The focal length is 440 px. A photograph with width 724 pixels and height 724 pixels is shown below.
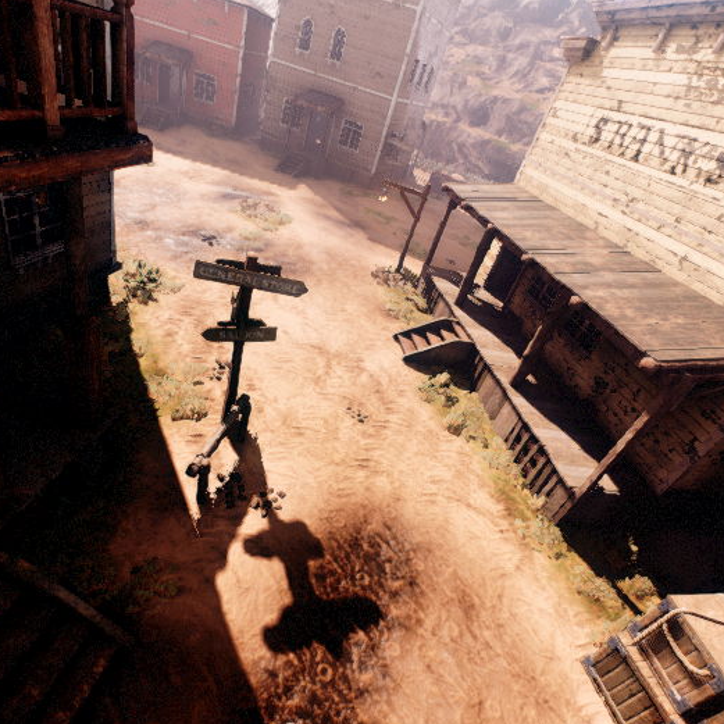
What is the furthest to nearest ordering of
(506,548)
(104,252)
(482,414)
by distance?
(482,414) → (104,252) → (506,548)

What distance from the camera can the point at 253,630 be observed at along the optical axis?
215 inches

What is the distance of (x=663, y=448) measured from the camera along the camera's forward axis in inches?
345

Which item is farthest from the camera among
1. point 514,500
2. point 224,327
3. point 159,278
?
point 159,278

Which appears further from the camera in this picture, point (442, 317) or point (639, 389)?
point (442, 317)

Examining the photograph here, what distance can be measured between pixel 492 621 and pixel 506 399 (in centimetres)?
506

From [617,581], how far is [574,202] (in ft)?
30.1

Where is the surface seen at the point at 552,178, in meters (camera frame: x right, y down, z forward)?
(5.41, -5.23, 13.24)

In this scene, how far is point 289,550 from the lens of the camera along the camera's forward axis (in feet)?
21.4

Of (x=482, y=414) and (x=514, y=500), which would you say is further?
(x=482, y=414)

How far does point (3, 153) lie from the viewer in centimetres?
296

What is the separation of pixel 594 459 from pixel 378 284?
9157 mm

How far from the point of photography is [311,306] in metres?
13.2

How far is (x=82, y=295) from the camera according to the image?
507 centimetres

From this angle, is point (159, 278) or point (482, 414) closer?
point (482, 414)

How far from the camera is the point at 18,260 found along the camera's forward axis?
725 cm

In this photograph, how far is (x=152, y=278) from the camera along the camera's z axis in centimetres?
1169

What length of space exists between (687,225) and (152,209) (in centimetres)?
1577

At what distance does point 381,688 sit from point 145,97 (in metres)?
33.4

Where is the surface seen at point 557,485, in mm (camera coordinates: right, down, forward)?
(3664, 2345, 8539)

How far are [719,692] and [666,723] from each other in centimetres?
79

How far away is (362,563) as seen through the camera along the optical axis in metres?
6.72

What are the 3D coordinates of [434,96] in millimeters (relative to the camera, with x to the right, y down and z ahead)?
(7382, -27522, 47608)
